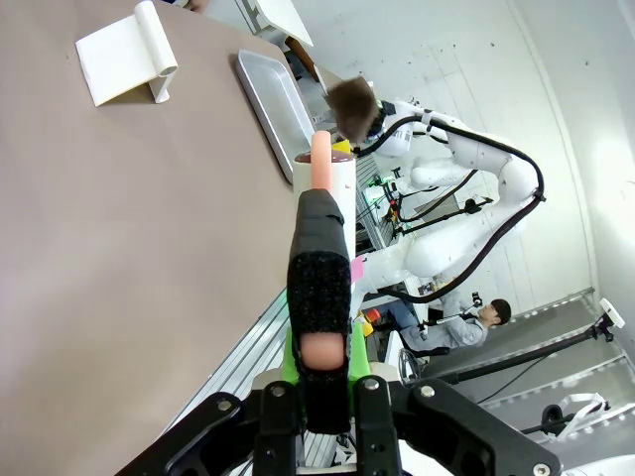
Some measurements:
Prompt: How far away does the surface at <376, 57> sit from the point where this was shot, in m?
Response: Roughly 3.601m from the viewpoint.

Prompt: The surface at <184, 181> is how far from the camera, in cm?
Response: Around 47.1cm.

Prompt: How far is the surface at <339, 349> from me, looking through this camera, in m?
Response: It's 0.105m away.

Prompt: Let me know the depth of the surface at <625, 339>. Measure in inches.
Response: Roughly 102.1in.

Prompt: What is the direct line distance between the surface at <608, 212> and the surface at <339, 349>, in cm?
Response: Straight line: 370.4cm.

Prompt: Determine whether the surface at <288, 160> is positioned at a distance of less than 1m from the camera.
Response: Yes.

